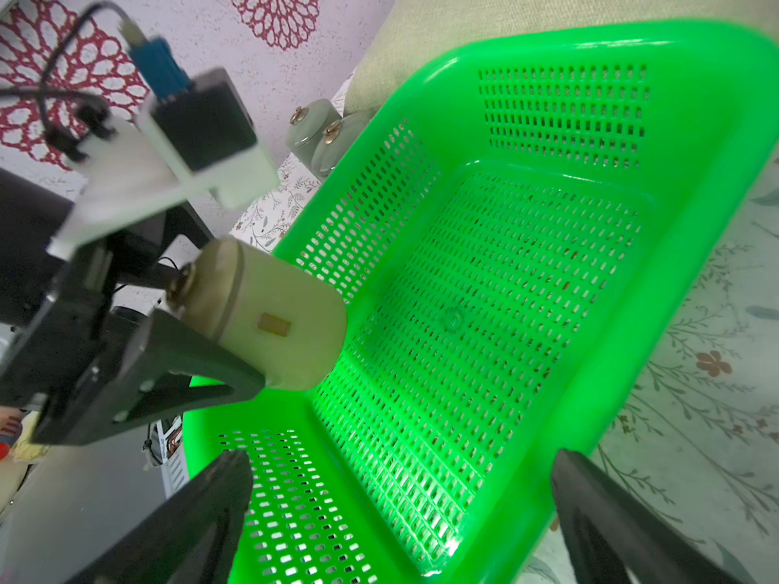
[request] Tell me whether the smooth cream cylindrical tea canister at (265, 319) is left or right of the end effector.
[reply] left
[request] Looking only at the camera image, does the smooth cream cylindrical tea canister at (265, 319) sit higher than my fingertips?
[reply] yes
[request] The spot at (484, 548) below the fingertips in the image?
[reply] yes
